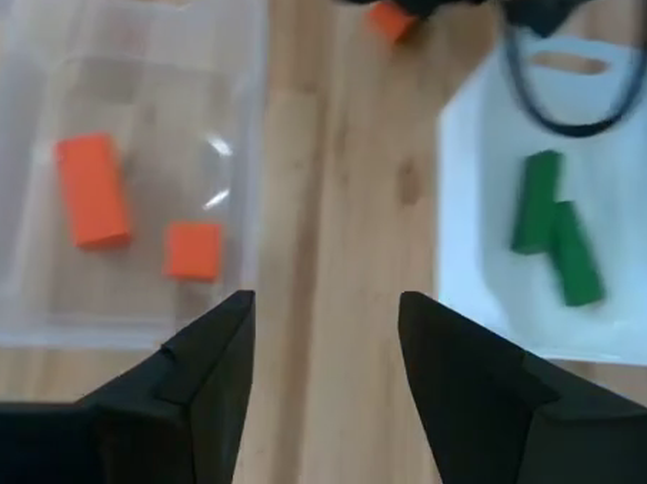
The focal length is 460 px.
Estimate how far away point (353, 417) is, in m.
0.294
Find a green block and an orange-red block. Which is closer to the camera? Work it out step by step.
Green block: at (536, 210), depth: about 32.6 cm
Orange-red block: at (84, 153), depth: about 26.0 cm
Comparison: 26.0 < 32.6
Closer to the camera: orange-red block
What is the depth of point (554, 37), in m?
0.286
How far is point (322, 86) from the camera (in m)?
0.334
